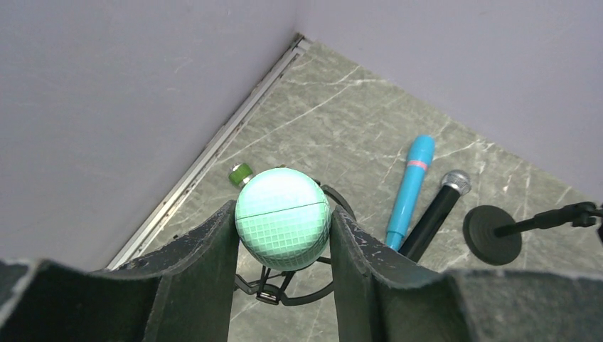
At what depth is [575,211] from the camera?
406 mm

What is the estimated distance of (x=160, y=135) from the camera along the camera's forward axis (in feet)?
1.424

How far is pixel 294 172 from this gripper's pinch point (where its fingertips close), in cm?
2.3

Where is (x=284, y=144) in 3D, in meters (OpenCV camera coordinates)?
(-0.030, -0.054, 0.580)

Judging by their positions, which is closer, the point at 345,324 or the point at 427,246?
the point at 345,324

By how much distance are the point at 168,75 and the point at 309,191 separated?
0.330 m

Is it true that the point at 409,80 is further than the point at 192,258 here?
Yes

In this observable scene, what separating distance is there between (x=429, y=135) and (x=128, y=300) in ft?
2.167

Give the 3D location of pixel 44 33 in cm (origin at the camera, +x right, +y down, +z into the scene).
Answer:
(-19.3, -10.5, 22.9)

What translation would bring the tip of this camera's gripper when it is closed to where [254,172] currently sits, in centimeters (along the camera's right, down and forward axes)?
(-7.7, -1.8, 40.2)

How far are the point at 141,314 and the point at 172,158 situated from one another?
0.485m

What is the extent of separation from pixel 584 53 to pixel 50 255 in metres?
0.776

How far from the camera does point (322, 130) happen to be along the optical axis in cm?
60.2

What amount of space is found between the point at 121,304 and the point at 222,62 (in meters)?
0.485

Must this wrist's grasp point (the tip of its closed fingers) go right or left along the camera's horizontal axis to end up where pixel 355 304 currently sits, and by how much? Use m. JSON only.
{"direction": "right", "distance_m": 0.021}

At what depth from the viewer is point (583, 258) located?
1.891 ft

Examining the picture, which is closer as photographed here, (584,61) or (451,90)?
(584,61)

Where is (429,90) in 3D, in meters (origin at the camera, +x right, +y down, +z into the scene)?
(0.268, -0.172, 0.635)

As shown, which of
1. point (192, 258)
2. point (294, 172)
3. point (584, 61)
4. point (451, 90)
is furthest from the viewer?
point (451, 90)

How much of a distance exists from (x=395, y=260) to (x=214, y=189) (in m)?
0.481

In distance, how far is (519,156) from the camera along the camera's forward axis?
64.3cm

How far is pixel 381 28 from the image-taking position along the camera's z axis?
0.589 metres

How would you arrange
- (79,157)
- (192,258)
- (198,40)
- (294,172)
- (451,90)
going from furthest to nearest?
1. (451,90)
2. (198,40)
3. (79,157)
4. (294,172)
5. (192,258)

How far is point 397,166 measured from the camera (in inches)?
23.44

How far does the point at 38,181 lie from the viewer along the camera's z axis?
0.956 ft

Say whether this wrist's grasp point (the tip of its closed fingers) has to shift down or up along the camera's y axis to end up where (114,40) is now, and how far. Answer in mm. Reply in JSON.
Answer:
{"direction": "up", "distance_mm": 141}

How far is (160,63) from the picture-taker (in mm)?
356
